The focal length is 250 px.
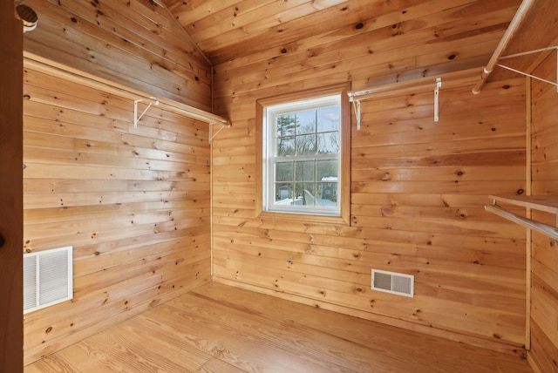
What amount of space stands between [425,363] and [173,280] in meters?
2.30

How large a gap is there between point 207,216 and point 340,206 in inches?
63.0

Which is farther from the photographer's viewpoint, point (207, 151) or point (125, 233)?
point (207, 151)

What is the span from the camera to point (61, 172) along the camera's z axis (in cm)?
181

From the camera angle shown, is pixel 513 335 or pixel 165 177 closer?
pixel 513 335

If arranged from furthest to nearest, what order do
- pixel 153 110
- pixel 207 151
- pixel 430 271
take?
pixel 207 151, pixel 153 110, pixel 430 271

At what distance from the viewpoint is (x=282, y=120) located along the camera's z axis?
2848 millimetres

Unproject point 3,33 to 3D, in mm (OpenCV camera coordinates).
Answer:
(-386, -214, 355)

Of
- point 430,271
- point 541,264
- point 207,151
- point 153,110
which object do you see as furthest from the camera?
point 207,151

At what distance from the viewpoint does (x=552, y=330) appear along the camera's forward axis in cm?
149

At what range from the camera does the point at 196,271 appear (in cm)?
293

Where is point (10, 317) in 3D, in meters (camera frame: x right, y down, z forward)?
(-0.38, 0.19, 0.36)

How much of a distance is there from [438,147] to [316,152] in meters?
1.08

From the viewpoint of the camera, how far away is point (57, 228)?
5.92 feet

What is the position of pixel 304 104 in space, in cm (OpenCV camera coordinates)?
(27, -86, 264)

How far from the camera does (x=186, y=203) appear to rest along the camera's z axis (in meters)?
2.80

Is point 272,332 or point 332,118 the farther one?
point 332,118

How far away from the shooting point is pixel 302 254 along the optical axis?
8.43 ft

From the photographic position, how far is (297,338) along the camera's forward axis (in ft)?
6.51

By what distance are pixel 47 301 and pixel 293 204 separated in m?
2.12

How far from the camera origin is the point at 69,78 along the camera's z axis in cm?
169

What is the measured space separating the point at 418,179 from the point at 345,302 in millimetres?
1282

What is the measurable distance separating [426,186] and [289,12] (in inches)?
77.6
